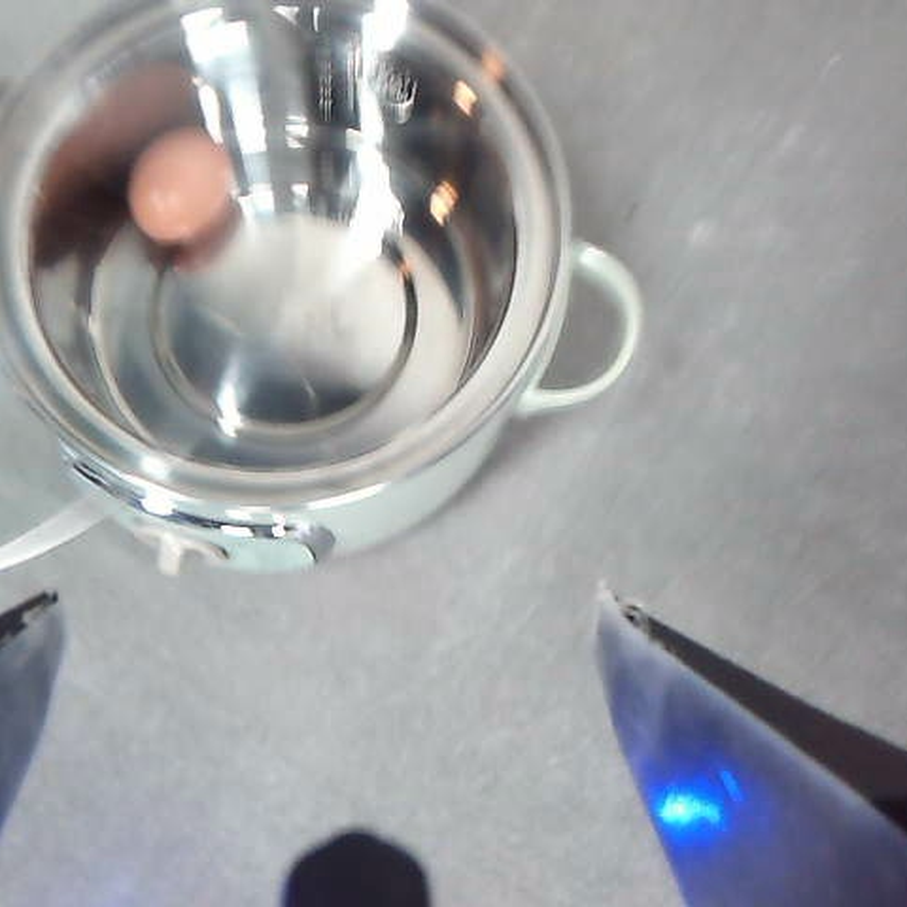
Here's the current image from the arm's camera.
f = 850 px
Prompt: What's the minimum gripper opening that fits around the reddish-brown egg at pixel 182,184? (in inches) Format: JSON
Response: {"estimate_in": 2.2}

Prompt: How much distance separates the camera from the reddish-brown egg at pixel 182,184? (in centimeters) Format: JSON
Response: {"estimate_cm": 39.7}

